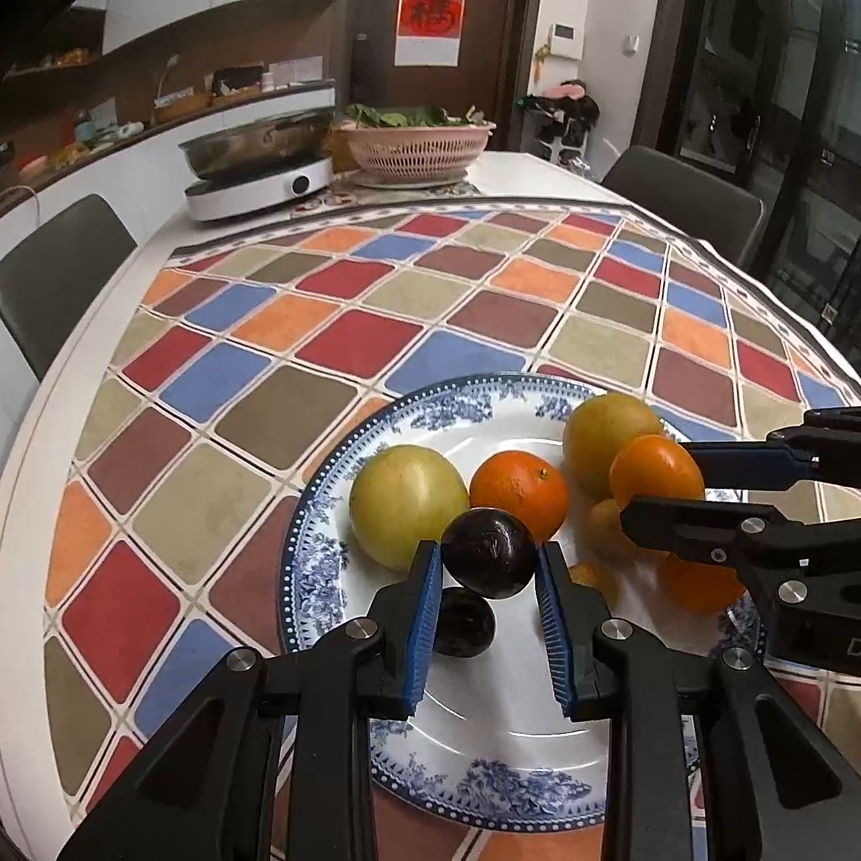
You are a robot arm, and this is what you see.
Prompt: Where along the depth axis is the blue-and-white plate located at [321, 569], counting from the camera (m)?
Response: Approximately 0.149 m.

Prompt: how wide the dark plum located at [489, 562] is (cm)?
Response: Approximately 2.8 cm.

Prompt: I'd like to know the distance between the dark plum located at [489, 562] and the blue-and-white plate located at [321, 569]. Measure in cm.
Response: Approximately 8.1 cm.

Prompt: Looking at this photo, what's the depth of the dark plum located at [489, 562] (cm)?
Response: Approximately 10.7 cm.

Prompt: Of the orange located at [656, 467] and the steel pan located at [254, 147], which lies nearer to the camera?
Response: The orange.

